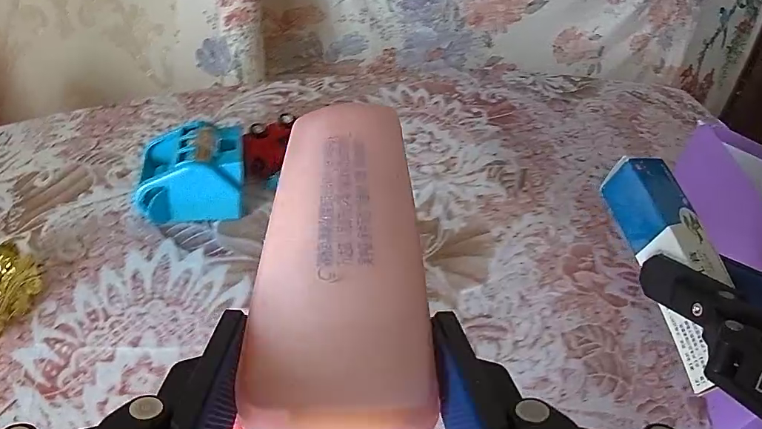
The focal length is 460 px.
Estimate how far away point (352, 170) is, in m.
0.149
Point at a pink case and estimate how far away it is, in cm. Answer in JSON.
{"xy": [338, 358], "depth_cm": 9.9}
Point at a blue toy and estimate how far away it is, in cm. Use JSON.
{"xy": [194, 168], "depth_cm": 28.2}
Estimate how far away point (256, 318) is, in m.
0.109
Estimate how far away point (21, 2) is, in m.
0.541
